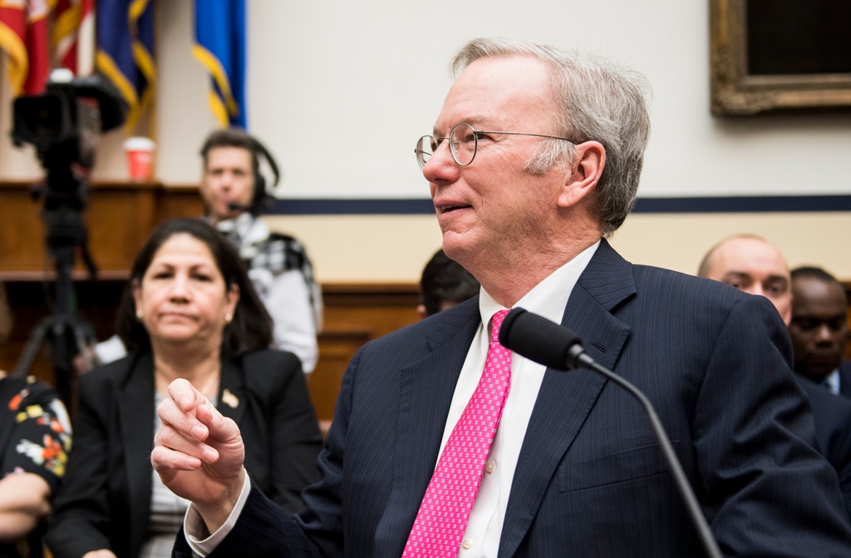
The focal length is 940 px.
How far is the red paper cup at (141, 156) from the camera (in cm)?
434.8
